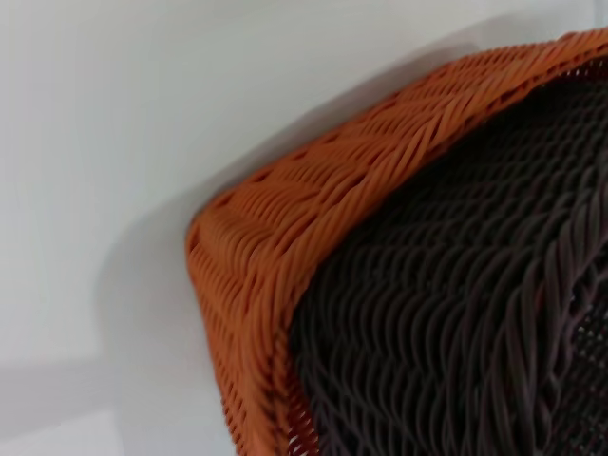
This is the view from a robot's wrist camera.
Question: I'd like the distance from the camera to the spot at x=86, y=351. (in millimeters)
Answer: approximately 259 millimeters

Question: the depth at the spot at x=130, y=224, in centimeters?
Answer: approximately 25.1 centimeters

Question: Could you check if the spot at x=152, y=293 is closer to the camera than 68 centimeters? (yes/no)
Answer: yes

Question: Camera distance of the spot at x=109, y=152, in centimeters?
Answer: approximately 23.0 centimeters

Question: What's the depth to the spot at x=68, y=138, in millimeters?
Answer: approximately 217 millimeters

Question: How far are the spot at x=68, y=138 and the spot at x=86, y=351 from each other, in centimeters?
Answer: approximately 9.9 centimeters

